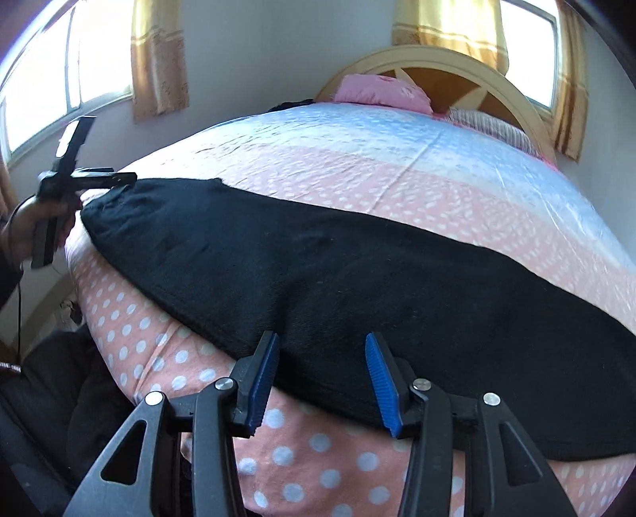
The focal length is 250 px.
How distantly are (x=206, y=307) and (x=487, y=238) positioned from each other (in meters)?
0.262

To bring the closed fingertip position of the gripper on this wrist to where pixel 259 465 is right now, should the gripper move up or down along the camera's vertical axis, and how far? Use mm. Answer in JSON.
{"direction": "down", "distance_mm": 55}

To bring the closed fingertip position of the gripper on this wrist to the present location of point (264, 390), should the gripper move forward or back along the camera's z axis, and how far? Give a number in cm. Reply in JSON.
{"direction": "back", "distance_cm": 4.6}

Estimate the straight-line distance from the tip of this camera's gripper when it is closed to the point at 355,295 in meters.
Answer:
0.038

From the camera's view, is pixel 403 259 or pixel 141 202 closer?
pixel 403 259

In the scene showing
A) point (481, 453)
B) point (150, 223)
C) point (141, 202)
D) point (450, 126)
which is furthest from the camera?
point (450, 126)

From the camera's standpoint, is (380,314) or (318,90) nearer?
(380,314)

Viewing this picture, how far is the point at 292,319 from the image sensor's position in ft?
0.463

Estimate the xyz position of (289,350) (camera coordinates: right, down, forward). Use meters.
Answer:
(-0.018, 0.042, 0.129)

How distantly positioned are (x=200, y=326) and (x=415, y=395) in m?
0.131

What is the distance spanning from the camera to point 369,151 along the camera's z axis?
0.418 m

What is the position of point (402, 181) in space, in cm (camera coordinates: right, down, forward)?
(11.3, -12.8, 31.4)

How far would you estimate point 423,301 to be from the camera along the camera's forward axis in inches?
5.68

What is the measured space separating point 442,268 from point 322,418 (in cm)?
13.1

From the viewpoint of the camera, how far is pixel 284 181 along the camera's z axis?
31.4 centimetres

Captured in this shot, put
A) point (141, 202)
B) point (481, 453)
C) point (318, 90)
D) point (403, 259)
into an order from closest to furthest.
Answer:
point (481, 453) < point (403, 259) < point (141, 202) < point (318, 90)

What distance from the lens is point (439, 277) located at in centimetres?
15.8

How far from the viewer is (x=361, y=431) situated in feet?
0.331

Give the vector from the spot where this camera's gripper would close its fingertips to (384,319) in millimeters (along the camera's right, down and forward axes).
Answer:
(35, -9, 9)

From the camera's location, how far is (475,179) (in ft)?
1.178

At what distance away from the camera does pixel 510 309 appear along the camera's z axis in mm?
133

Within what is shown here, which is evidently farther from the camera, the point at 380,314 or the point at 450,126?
the point at 450,126

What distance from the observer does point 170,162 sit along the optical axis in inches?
17.22

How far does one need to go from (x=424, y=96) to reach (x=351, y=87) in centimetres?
44.6

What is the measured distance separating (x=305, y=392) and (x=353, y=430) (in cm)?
3.2

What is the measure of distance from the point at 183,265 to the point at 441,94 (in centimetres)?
187.5

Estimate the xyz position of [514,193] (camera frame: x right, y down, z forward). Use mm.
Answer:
(369, -152, 341)
